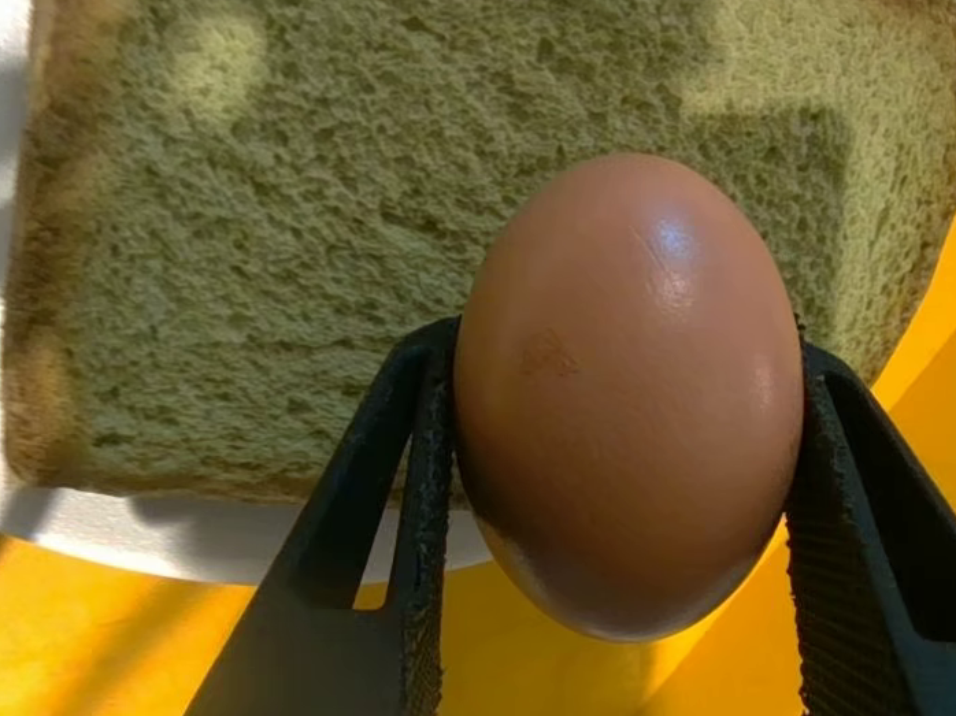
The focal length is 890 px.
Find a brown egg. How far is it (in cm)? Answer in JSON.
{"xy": [630, 364], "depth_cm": 9.2}
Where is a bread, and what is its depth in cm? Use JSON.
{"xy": [326, 74], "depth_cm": 10.6}
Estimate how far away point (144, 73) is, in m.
0.100
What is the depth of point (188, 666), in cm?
17.1
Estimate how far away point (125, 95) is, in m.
0.101
